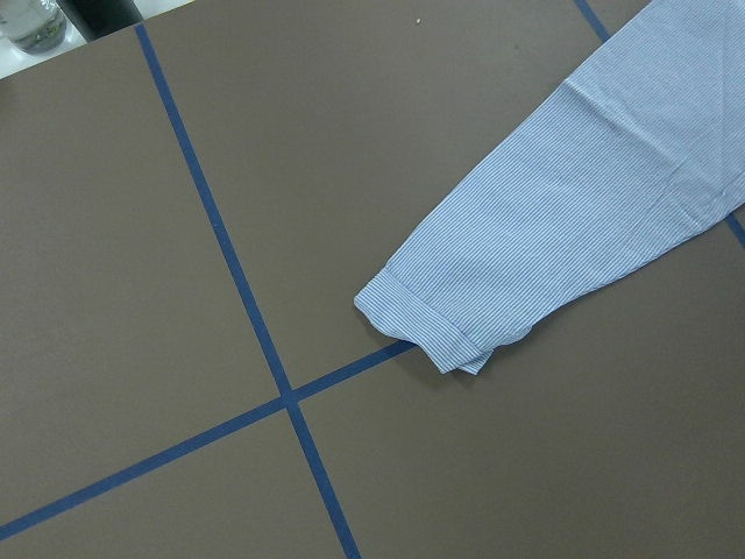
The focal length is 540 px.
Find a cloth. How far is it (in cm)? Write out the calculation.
Position in the image: (626, 163)
Endpoints: (523, 123), (648, 263)
Size in the image = √((648 − 523)² + (263 − 123)²) = 188 px
Real size ≈ 16.3 cm
Distance = focal length × real size ÷ size in the image = 540 × 16.3 ÷ 188 = 46.8 cm
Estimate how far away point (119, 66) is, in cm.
52.4
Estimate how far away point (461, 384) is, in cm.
43.2
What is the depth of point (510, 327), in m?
0.429
